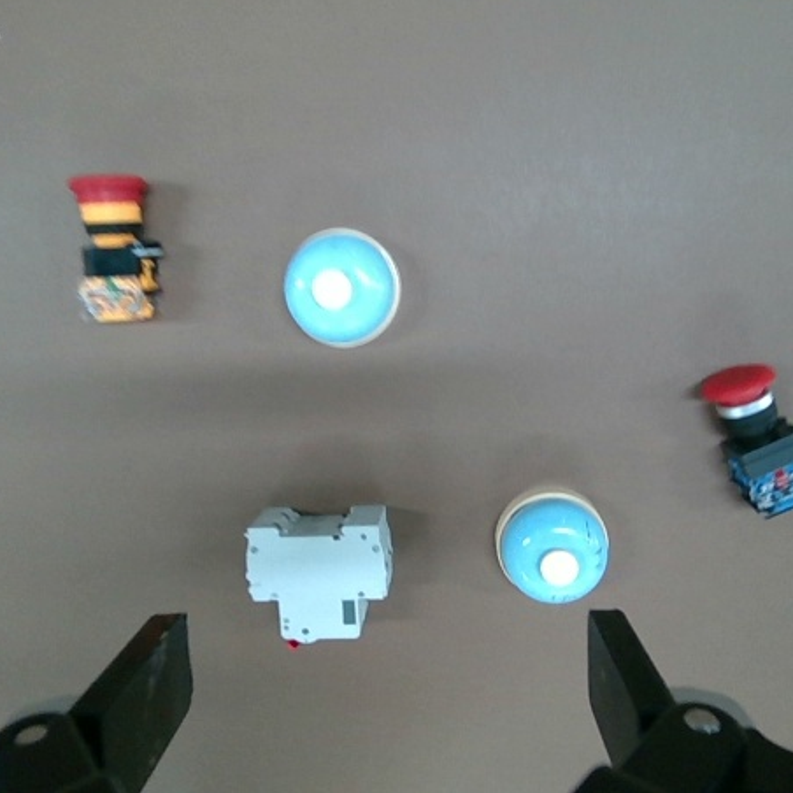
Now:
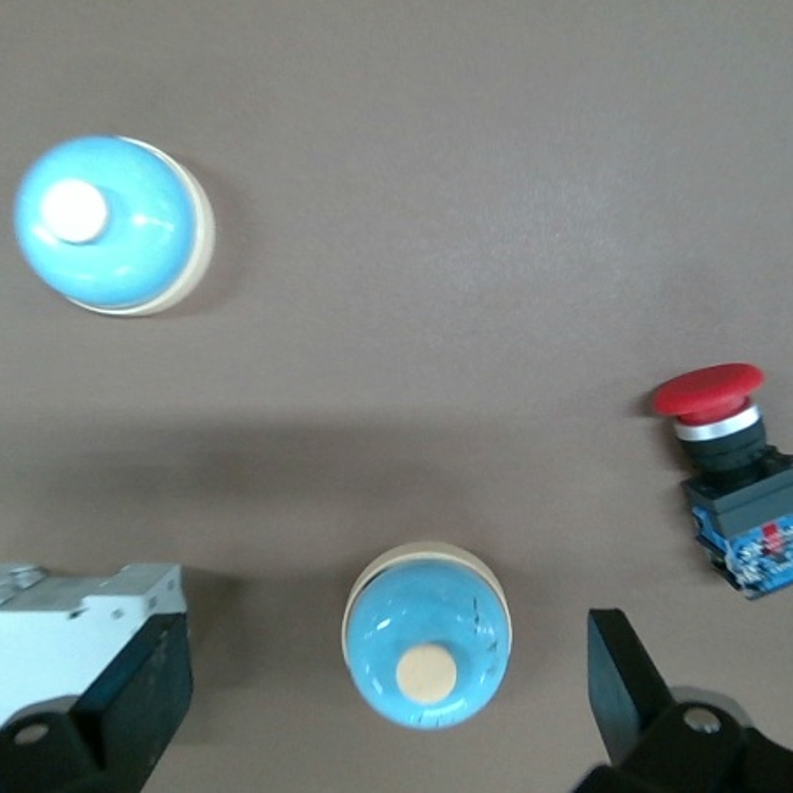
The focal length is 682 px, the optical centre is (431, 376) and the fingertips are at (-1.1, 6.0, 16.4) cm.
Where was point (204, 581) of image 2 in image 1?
[402, 516]
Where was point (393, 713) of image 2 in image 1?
[536, 594]
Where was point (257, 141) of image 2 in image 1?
[425, 221]
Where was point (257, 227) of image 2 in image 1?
[429, 280]
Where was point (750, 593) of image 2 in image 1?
[766, 514]
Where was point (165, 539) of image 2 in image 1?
[376, 488]
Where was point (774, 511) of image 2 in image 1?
[782, 461]
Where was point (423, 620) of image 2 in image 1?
[552, 537]
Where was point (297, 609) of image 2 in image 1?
[465, 531]
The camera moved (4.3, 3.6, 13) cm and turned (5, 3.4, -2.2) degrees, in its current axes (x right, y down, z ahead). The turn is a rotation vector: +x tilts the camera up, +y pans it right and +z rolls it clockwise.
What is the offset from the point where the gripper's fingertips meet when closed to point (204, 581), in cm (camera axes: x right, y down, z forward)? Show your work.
In image 1: (402, 516)
Lens distortion: small
Corrected for the turn = (402, 516) rotated by (-5, -3.4, 2.2) degrees = (354, 578)
Parallax in x = 354 − 204 = 150 px
Pixels from centre = 354 − 431 = -77 px
Depth = (focal length × move right − pixels from centre × move ahead) ÷ parallax = (682 × 4.3 − (-77) × 13) ÷ 150 = (2932.6 − (-1001)) ÷ 150 = 3933.6 ÷ 150 = 26.2 cm
Right of the camera = (x − centre x) × depth ÷ focal length = (204 − 431) × 26.2 ÷ 682 = -8.7 cm
Down from the camera = (y − centre y) × depth ÷ focal length = (581 − 376) × 26.2 ÷ 682 = 7.9 cm
From the fingertips = (right, down, depth) − fingertips = (-8.7, 7.9, 26.2) − (-1.1, 6.0, 16.4) = (-7.6, 1.9, 9.8) cm
Between the fingers? no
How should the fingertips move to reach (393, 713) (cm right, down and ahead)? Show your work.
In image 1: (536, 594)
Lens distortion: small
Corrected for the turn = (536, 594) rotated by (-5, -3.4, 2.2) degrees = (488, 663)
Parallax in x = 488 − 393 = 95 px
Pixels from centre = 488 − 431 = 57 px
Depth = (focal length × move right − pixels from centre × move ahead) ÷ parallax = (682 × 4.3 − 57 × 13) ÷ 95 = (2932.6 − 741) ÷ 95 = 2191.6 ÷ 95 = 23.1 cm
Right of the camera = (x − centre x) × depth ÷ focal length = (393 − 431) × 23.1 ÷ 682 = -1.3 cm
Down from the camera = (y − centre y) × depth ÷ focal length = (713 − 376) × 23.1 ÷ 682 = 11.4 cm
From the fingertips = (right, down, depth) − fingertips = (-1.3, 11.4, 23.1) − (-1.1, 6.0, 16.4) = (-0.2, 5.4, 6.7) cm
Between the fingers? no
